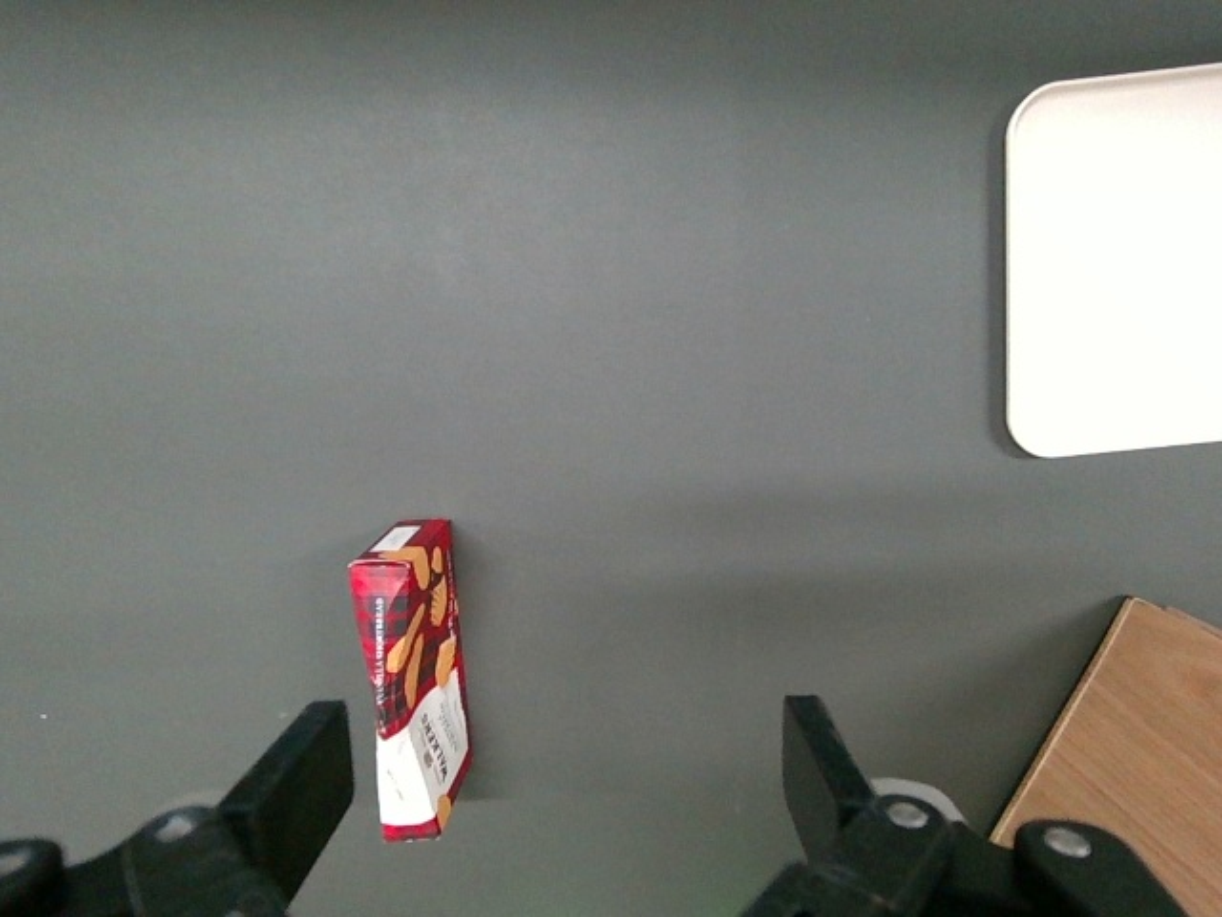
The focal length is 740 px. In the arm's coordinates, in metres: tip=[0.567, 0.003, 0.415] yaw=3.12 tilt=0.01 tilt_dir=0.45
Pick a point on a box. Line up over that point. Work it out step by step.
Box: at (405, 600)
Going straight down, the gripper lands at: (603, 444)
Error right in the image ≈ -0.130 m
Error up in the image ≈ -0.089 m
Image right, in the arm's axes = (cos(yaw), sin(yaw)) = (cos(3.12), sin(3.12)) = (-1.000, 0.022)
Image up, in the arm's axes = (-sin(yaw), cos(yaw)) = (-0.022, -1.000)
Move = error right × image right + error up × image up = -0.130 × (-1.000, 0.022) + (-0.089) × (-0.022, -1.000) = (0.132, 0.086) m
New position = tip + move = (0.567, 0.003) + (0.132, 0.086) = (0.699, 0.089) m
Length of the move = √(0.132² + 0.086²) = 0.158 m
Already lined up (within 0.02 m)? 0.158 ≥ 0.02, so no
